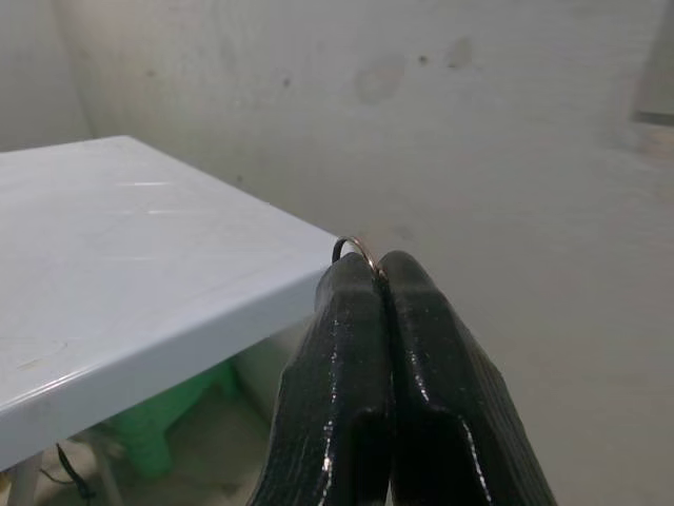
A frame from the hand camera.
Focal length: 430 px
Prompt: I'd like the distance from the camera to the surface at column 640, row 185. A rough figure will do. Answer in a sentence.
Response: That's 12 inches.

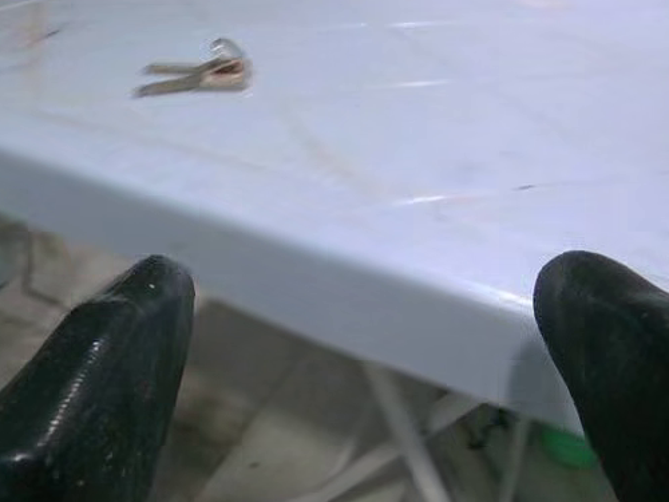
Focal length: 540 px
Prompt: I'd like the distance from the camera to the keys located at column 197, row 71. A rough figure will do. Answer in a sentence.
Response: That's 11 inches.

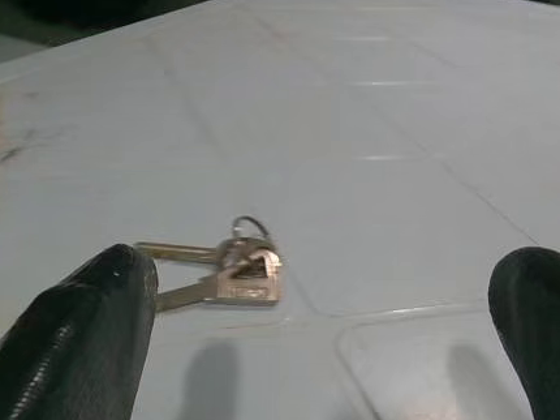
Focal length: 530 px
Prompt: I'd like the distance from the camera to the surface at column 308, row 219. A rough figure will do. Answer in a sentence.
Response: That's 9 inches.

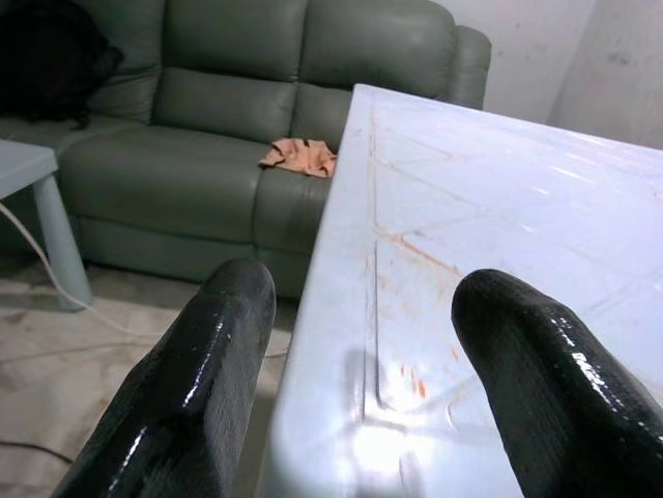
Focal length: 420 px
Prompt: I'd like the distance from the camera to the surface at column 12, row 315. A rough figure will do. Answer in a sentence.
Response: That's 43 inches.

